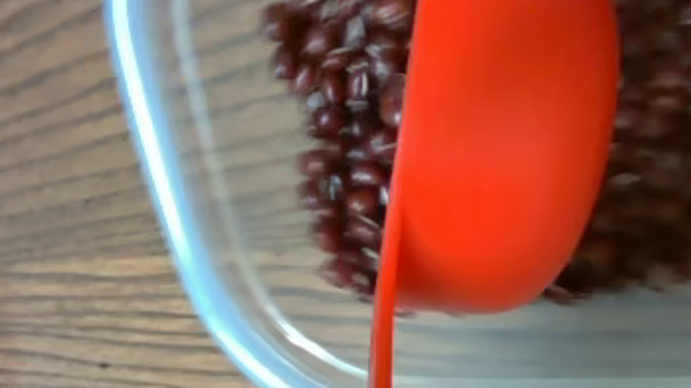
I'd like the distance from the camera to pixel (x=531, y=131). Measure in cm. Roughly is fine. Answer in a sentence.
The camera is separated from pixel (x=531, y=131) by 10 cm.
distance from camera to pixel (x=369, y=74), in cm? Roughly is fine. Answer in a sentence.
In this image, the depth of pixel (x=369, y=74) is roughly 14 cm.
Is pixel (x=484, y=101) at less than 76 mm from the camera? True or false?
False
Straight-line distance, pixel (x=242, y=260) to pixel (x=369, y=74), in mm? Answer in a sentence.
A straight line from pixel (x=242, y=260) to pixel (x=369, y=74) would be 94 mm long.
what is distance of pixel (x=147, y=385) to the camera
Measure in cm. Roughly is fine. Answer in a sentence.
Pixel (x=147, y=385) sits 24 cm from the camera.
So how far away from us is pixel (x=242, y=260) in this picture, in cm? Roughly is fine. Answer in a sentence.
In camera coordinates, pixel (x=242, y=260) has a depth of 21 cm.
